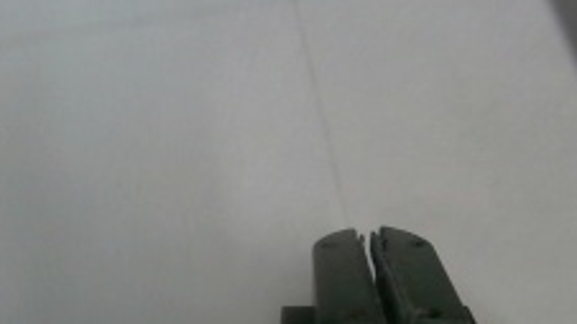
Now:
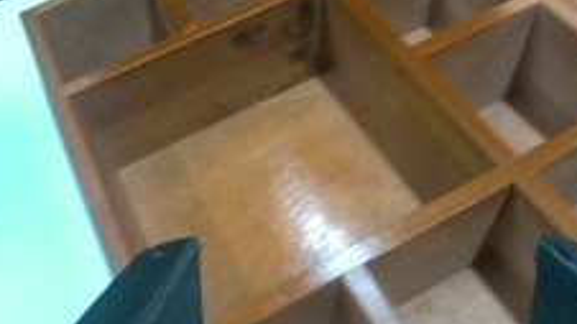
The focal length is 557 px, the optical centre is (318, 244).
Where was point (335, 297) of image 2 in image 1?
out of view
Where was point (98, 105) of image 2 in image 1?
out of view
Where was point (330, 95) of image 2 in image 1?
out of view
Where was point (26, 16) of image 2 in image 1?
out of view
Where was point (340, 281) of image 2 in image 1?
out of view
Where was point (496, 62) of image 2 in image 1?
out of view
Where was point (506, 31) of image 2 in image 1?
out of view
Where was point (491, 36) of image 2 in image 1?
out of view
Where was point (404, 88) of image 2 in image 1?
out of view
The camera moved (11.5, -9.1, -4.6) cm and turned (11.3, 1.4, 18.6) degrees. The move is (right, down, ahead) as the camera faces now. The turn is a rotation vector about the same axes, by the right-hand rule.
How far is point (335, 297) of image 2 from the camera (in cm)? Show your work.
Match in image 1: out of view, so can't triangulate
Depth ≈ 17.4 cm
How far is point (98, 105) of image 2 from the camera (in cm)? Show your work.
Match in image 1: out of view, so can't triangulate
Depth ≈ 23.1 cm
